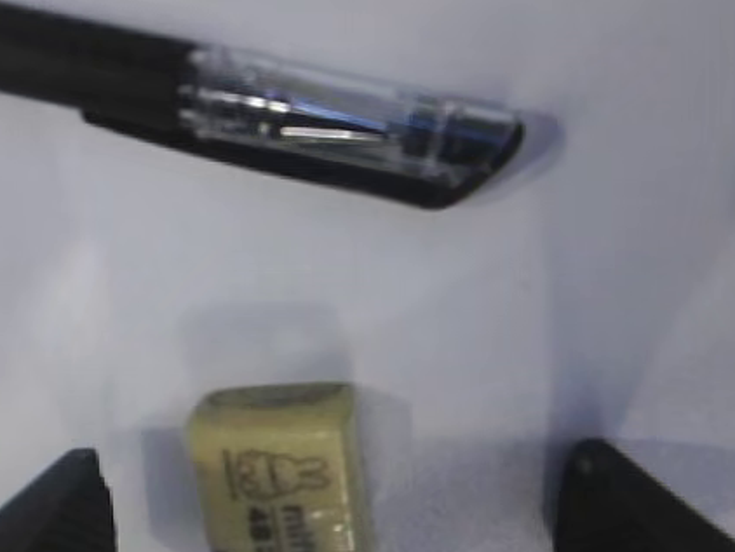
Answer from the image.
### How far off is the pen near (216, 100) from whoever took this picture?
0.097 m

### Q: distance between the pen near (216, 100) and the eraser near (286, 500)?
0.052 m

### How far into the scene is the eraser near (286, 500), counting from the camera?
0.112 m

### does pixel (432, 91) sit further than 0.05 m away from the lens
yep

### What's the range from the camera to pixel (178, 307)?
0.116 m

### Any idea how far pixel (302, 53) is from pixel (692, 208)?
0.050 m

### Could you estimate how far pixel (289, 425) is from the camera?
0.109 m

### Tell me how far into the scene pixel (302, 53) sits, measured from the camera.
0.102 m

